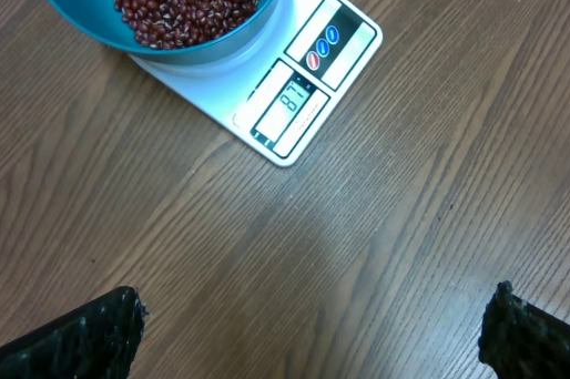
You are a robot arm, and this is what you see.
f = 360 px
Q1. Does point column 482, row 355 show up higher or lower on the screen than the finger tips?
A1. lower

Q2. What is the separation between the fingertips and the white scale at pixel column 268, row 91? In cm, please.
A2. 23.5 centimeters

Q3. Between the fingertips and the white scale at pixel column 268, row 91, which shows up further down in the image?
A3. the fingertips

